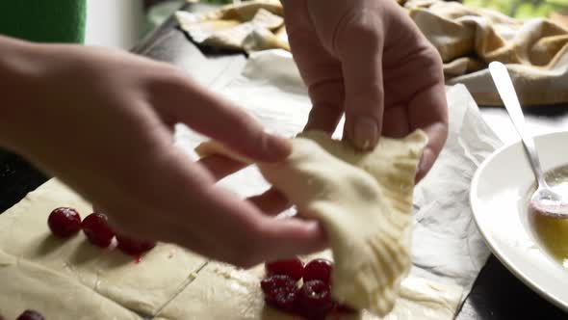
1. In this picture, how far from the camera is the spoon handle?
approximately 21.1 inches
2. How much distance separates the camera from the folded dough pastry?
approximately 14.6 inches
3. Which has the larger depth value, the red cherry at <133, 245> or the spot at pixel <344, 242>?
the red cherry at <133, 245>
